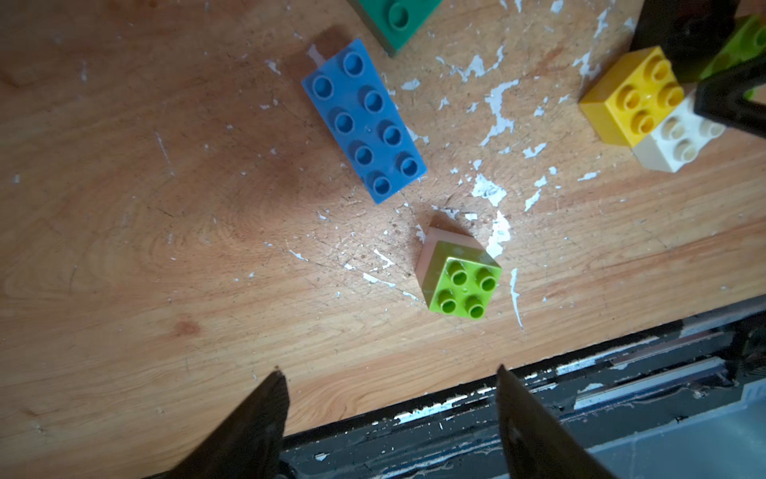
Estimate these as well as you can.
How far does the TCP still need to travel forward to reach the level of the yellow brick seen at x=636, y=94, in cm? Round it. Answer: approx. 9 centimeters
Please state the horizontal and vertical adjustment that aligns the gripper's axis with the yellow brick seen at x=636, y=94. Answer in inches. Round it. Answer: right: 5 inches, up: 3 inches
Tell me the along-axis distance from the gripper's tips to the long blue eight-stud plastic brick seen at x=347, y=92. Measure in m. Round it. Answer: approx. 0.07 meters
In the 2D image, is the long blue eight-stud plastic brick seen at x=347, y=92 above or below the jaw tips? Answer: above
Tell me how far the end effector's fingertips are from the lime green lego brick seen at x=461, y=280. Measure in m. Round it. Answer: approx. 0.06 meters
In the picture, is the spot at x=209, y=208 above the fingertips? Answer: yes
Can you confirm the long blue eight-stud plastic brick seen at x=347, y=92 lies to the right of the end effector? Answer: no
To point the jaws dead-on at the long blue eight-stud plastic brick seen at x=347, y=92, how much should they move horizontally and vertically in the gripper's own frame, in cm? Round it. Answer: left: 2 centimeters, up: 9 centimeters
